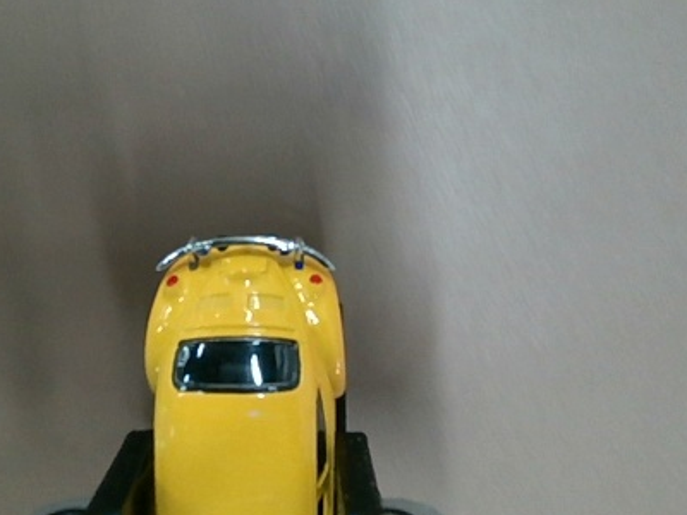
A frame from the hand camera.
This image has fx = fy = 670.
the car at <239, 440> distance from viewpoint - 133mm
the surface at <368, 102> distance from viewpoint - 165mm
the surface at <301, 299> distance from viewpoint - 144mm
the surface at <397, 510> distance from viewpoint - 125mm
the surface at <184, 292> distance from viewpoint - 139mm
the surface at <256, 356> distance from viewpoint - 134mm
nearer the camera, the surface at <248, 421> or the surface at <325, 253> - the surface at <248, 421>
real distance the surface at <184, 292> to the car at <239, 440> - 32mm
